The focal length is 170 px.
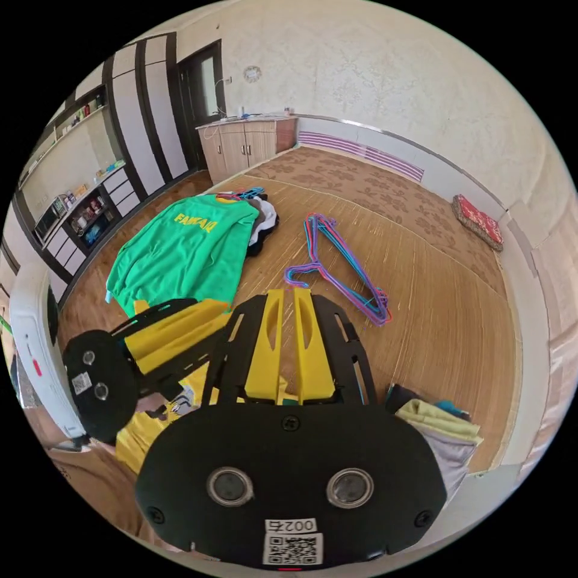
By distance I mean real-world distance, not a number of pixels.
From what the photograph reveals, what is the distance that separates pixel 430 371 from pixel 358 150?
91.60 inches

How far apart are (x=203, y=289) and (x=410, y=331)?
0.845 m

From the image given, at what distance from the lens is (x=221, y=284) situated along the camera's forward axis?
62.0 cm

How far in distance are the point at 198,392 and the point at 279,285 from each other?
46.7 cm

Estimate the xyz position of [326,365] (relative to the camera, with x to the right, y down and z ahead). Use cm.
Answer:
(1.5, 3.2, 6.9)

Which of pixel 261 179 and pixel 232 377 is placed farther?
pixel 261 179

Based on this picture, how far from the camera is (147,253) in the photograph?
2.207 ft

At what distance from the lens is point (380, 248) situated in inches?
31.70

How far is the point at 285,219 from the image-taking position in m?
0.891

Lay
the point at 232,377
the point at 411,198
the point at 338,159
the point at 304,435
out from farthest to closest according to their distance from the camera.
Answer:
the point at 338,159 → the point at 411,198 → the point at 232,377 → the point at 304,435

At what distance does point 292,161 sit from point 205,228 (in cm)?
133.9

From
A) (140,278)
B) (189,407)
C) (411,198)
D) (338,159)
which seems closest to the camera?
(189,407)

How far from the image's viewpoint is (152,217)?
6.966ft

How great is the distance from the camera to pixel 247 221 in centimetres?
69.5

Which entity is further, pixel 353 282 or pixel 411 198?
pixel 411 198

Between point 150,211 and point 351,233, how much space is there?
11.578 ft

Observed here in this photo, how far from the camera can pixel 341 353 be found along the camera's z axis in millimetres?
73

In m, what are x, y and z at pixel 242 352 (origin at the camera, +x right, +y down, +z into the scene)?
(-0.022, 0.028, 0.073)

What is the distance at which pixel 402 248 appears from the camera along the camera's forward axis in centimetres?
81.8

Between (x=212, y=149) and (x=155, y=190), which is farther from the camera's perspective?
(x=155, y=190)

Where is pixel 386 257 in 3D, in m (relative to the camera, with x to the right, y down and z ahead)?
(0.488, -0.174, 0.773)

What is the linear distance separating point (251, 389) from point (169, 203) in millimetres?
3564

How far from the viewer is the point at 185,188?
2666 millimetres
